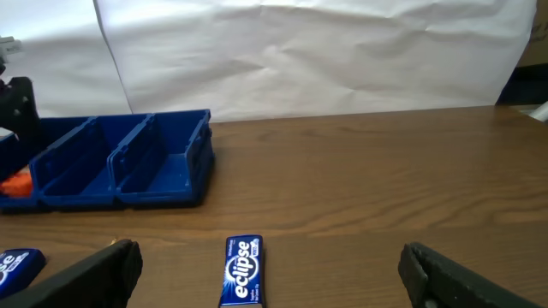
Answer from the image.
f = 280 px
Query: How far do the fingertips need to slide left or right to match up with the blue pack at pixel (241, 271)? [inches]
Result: left: 1.2 inches
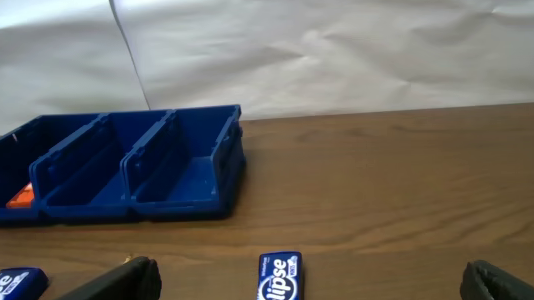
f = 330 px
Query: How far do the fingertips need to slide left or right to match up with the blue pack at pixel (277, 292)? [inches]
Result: left: 1.2 inches
